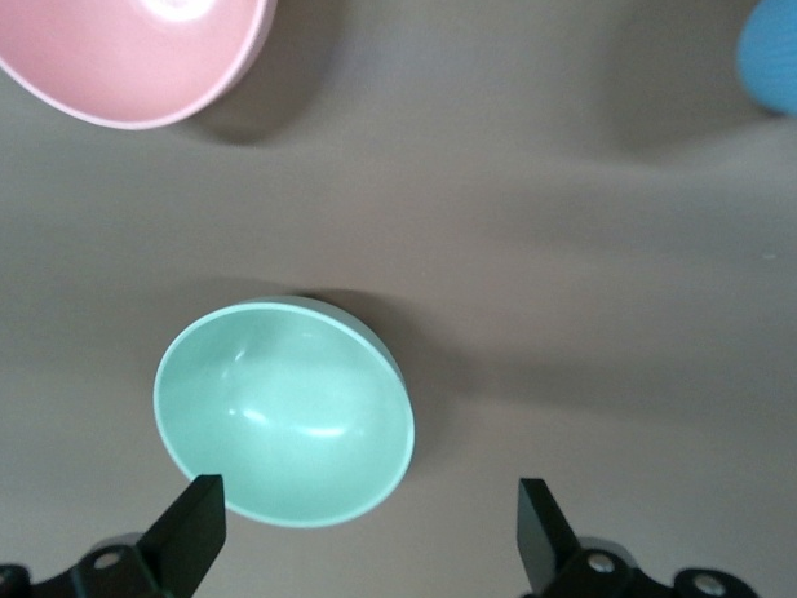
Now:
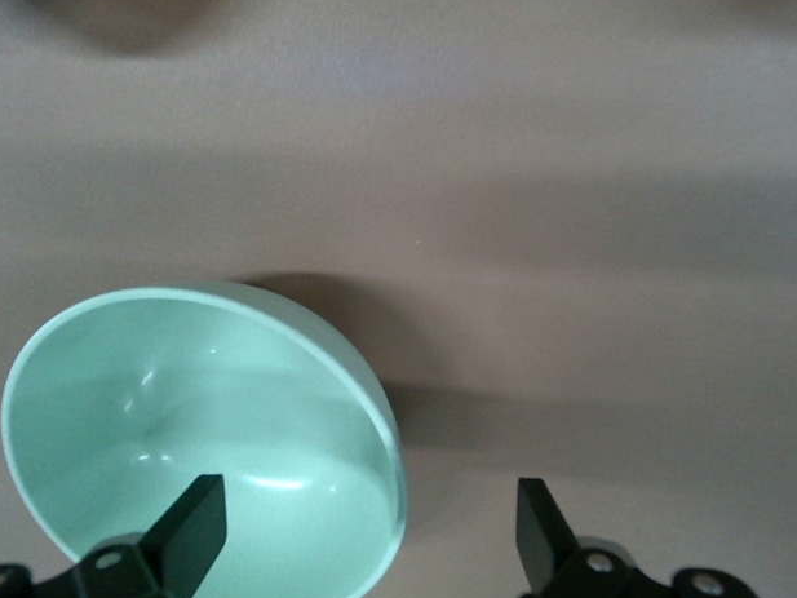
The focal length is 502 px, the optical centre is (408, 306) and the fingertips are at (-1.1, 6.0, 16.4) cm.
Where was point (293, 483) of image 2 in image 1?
[332, 430]
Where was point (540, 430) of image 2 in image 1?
[515, 383]
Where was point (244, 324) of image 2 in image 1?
[307, 321]
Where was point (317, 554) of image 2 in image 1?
[349, 477]
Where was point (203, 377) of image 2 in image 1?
[276, 356]
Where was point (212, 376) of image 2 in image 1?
[282, 355]
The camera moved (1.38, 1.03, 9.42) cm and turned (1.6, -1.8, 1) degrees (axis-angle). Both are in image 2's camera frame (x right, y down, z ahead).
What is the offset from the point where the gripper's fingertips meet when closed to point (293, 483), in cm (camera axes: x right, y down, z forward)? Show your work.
Match in image 1: (332, 430)
Lens distortion: small
With the camera's turn undone = (332, 430) rotated by (-1.6, 1.8, -1) degrees = (350, 446)
Disparity in x = 350 - 293 = 57 px
Pixels from centre = 350 - 408 = -58 px
Depth = (focal length · move right - pixels from centre · move ahead) / disparity = (502 · 1.38 - (-58) · 9.42) / 57 = (692.76 - (-546.36)) / 57 = 1239.12 / 57 = 21.7 cm
Right of the camera = (x - centre x) · depth / focal length = (293 - 408) · 21.7 / 502 = -5.0 cm
Down from the camera = (y - centre y) · depth / focal length = (483 - 306) · 21.7 / 502 = 7.7 cm
From the fingertips = (right, down, depth) - fingertips = (-5.0, 7.7, 21.7) - (-1.1, 6.0, 16.4) = (-3.9, 1.7, 5.3) cm
Is that point where the fingertips would close? no
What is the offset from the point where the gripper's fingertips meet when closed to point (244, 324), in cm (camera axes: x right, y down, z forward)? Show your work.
Match in image 1: (307, 321)
Lens distortion: small
With the camera's turn undone = (307, 321) rotated by (-1.6, 1.8, -1) degrees = (324, 337)
Disparity in x = 324 - 244 = 80 px
Pixels from centre = 324 - 408 = -84 px
Depth = (focal length · move right - pixels from centre · move ahead) / disparity = (502 · 1.38 - (-84) · 9.42) / 80 = (692.76 - (-791.28)) / 80 = 1484.04 / 80 = 18.6 cm
Right of the camera = (x - centre x) · depth / focal length = (244 - 408) · 18.6 / 502 = -6.1 cm
Down from the camera = (y - centre y) · depth / focal length = (324 - 306) · 18.6 / 502 = 0.7 cm
From the fingertips = (right, down, depth) - fingertips = (-6.1, 0.7, 18.6) - (-1.1, 6.0, 16.4) = (-5.0, -5.3, 2.2) cm
Is that point where the fingertips would close? no
